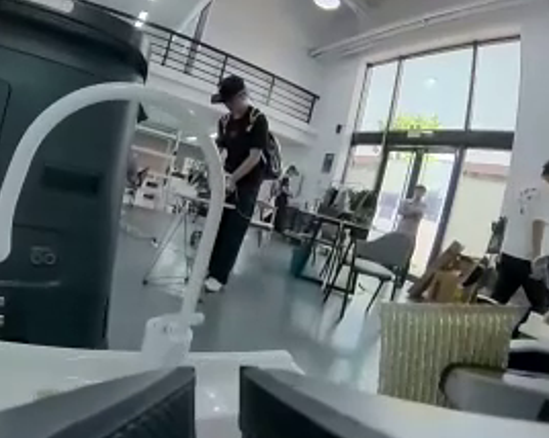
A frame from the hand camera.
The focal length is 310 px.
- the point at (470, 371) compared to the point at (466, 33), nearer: point at (470, 371)
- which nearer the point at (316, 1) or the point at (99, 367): point at (99, 367)
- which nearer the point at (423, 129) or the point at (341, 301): point at (341, 301)
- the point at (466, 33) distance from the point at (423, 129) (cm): 170
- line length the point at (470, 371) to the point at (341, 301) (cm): 293
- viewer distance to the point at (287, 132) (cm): 652
